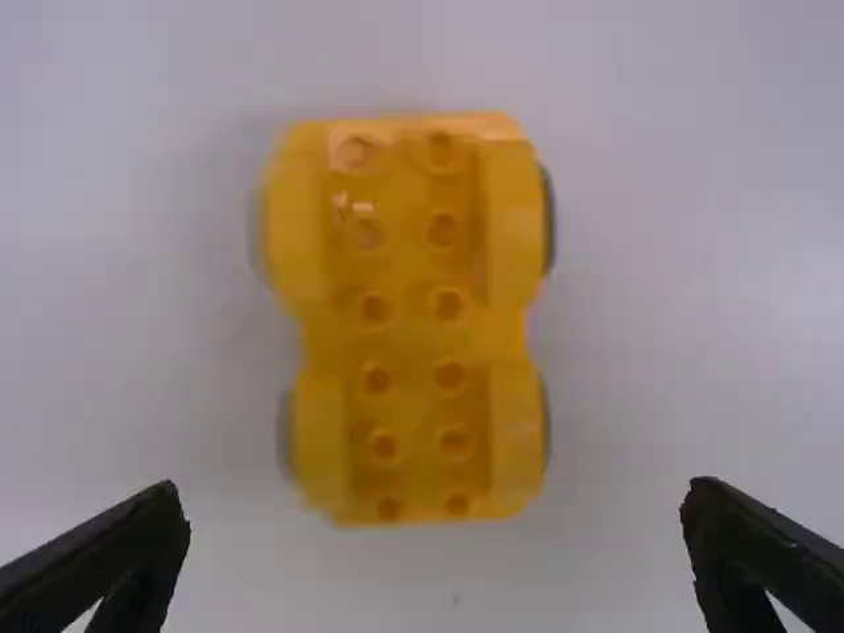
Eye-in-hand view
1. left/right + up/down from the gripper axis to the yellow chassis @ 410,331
left by 0.5 centimeters, up by 2.1 centimeters
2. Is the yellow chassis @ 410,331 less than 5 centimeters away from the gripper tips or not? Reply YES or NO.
YES
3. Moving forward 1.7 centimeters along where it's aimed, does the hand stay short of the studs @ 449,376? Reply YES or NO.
YES
